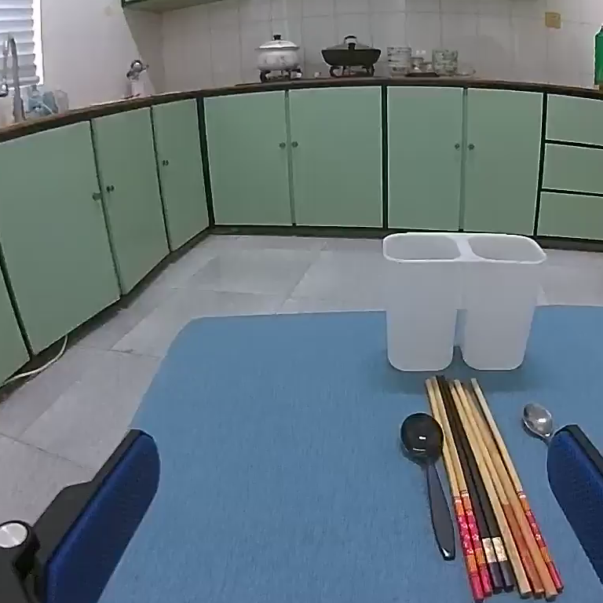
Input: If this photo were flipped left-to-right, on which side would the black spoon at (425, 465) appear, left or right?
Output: left
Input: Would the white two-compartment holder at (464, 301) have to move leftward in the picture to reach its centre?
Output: yes
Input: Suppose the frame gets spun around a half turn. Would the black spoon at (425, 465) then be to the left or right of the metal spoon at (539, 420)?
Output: right
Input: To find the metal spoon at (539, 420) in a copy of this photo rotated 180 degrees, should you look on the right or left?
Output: left
